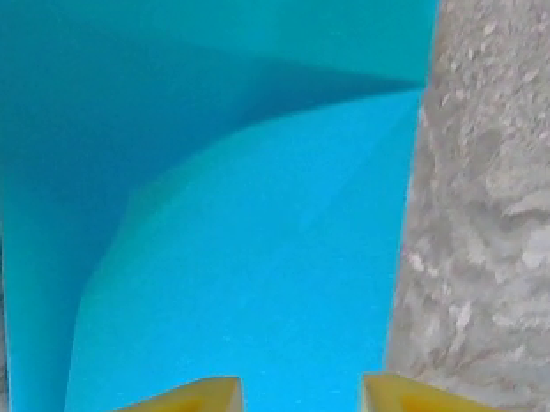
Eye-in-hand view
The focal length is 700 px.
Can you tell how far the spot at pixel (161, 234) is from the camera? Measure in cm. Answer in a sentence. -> The spot at pixel (161, 234) sits about 14.1 cm away.
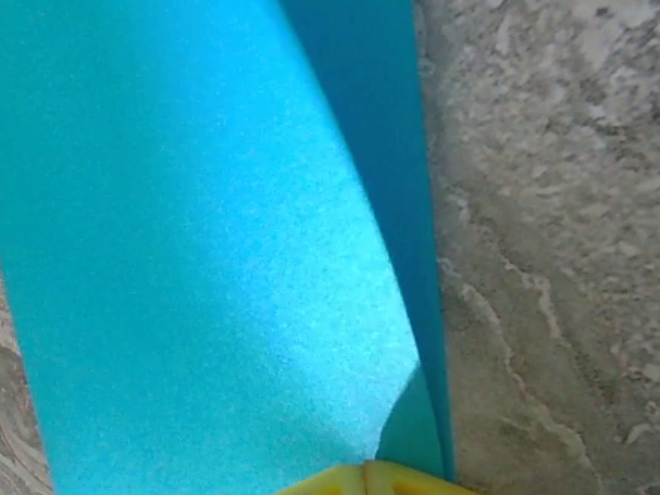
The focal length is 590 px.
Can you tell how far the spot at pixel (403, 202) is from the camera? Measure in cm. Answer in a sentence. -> The spot at pixel (403, 202) sits about 7.5 cm away.
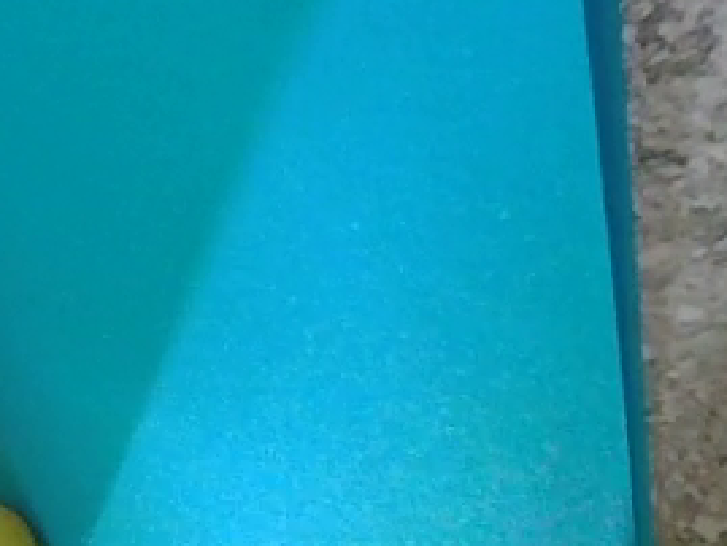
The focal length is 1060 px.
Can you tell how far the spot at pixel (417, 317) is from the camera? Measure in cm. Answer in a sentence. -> The spot at pixel (417, 317) sits about 8.9 cm away.
